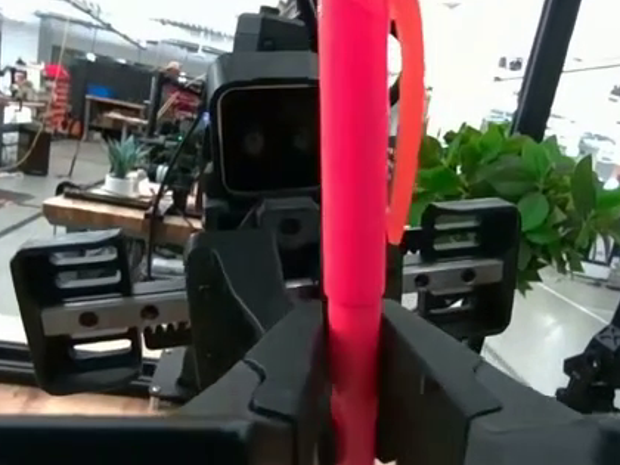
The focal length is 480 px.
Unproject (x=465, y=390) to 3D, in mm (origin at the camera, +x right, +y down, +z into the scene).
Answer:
(21, 21, 64)

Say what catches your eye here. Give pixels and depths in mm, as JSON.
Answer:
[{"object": "upright red pen", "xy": [352, 192], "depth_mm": 84}]

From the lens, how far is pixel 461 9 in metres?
4.79

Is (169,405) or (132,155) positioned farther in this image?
(132,155)

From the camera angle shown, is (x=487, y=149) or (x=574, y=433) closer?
(x=574, y=433)

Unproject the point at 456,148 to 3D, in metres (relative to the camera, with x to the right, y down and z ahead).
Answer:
(0.144, -0.083, 0.470)

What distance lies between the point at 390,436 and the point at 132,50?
5558mm

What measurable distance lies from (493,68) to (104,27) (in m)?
3.96

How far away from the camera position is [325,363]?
0.09 m

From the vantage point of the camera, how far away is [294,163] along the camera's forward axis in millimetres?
201

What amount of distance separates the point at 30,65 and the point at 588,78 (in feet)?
18.26

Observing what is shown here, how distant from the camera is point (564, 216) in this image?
425 mm

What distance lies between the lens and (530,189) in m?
0.43

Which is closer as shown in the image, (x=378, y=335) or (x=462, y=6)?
(x=378, y=335)

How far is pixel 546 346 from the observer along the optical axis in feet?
11.39

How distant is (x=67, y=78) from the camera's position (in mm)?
4961

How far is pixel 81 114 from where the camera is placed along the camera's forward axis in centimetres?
508.0

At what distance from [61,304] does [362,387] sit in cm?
13.6
